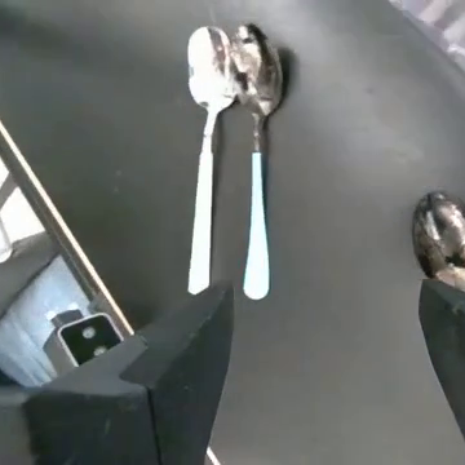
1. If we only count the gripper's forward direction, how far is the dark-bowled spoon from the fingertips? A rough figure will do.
11cm
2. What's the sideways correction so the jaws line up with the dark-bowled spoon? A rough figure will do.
right by 7cm
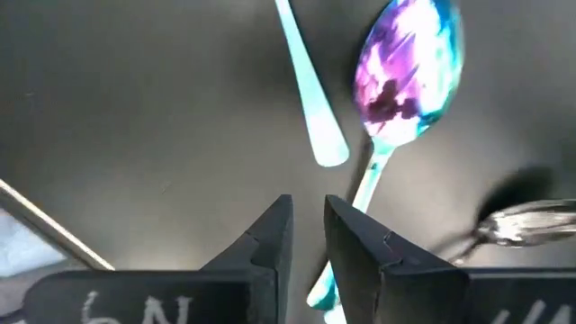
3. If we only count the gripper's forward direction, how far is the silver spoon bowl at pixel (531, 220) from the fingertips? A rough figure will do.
4cm
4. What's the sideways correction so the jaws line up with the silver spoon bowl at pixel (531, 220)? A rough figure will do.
right by 12cm
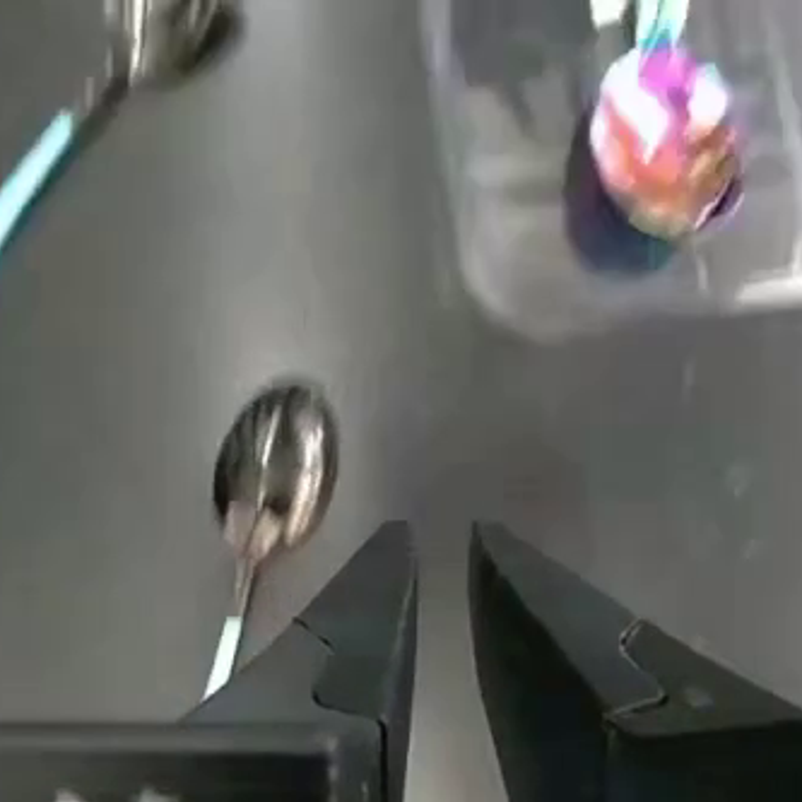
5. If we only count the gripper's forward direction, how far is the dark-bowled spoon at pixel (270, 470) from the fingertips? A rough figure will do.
13cm
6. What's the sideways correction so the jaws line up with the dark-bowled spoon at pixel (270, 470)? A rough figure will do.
left by 5cm
